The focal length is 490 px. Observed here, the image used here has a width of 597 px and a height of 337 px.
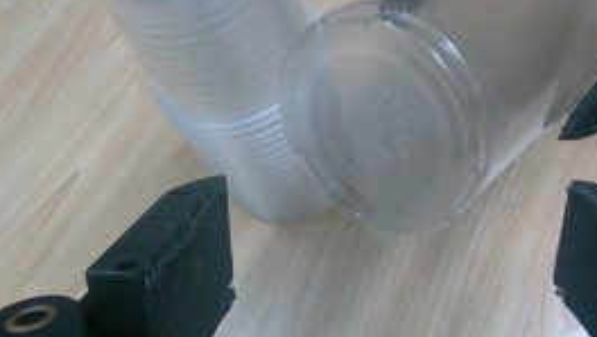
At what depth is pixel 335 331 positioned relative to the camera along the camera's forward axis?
0.737ft

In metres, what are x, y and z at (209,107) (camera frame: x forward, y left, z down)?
(0.177, 0.030, -0.021)

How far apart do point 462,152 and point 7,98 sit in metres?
0.35

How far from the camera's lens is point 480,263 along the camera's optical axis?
0.732 feet

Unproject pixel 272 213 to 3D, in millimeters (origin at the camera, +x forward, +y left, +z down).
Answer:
(247, 12, 23)

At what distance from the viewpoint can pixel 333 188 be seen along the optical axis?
0.11 m

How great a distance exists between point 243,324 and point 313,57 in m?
0.17

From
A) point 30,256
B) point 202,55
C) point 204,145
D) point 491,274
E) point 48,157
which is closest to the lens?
point 202,55

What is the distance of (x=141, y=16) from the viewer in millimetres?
151

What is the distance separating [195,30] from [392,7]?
0.08m

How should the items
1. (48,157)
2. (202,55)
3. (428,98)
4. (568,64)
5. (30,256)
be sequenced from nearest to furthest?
1. (428,98)
2. (568,64)
3. (202,55)
4. (30,256)
5. (48,157)

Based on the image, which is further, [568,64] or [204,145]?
[204,145]

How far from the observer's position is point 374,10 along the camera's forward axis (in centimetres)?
8.8

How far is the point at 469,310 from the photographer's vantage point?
8.42 inches

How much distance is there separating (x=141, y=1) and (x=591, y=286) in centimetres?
13.4

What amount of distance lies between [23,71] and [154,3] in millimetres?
266

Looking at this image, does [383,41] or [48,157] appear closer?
[383,41]

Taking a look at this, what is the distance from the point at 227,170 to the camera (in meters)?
0.21

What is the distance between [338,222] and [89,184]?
0.15 meters

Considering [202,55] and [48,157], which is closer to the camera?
[202,55]

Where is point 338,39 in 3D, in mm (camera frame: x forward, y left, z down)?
(94, -8, -24)

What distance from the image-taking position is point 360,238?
0.24 m

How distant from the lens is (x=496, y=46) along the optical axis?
9.2cm
